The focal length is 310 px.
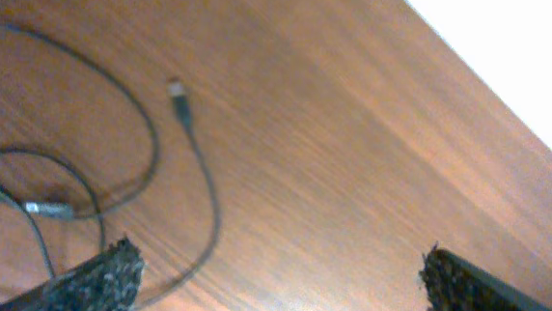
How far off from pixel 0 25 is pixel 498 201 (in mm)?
596

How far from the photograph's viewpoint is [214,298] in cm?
32.2

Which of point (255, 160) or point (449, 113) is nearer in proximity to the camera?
point (255, 160)

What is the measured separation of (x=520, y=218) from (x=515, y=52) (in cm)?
24.1

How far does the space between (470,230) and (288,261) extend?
0.858 feet

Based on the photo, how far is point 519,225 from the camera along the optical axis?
1.440 ft

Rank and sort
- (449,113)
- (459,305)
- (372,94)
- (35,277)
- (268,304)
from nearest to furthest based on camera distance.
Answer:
(459,305) < (35,277) < (268,304) < (372,94) < (449,113)

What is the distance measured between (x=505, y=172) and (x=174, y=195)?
1.456ft

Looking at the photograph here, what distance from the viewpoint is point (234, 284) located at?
0.33 metres

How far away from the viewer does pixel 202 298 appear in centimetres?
31.8

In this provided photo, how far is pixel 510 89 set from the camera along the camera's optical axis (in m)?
0.41

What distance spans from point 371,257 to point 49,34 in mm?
398

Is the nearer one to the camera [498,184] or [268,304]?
[268,304]

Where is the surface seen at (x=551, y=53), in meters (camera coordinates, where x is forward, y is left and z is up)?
(0.335, -0.312, 0.115)

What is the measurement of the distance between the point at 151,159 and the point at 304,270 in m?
0.20

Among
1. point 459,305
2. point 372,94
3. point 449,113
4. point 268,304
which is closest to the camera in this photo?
point 459,305

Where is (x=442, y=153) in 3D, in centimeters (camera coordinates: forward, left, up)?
(40.0, -21.8, 0.3)

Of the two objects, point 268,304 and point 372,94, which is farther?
point 372,94

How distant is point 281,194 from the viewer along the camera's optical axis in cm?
34.1

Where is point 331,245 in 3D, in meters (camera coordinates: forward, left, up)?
(0.357, -0.064, -0.103)

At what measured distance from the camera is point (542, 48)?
0.34 m

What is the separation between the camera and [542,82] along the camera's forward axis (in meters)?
0.37

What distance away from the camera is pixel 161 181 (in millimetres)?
308
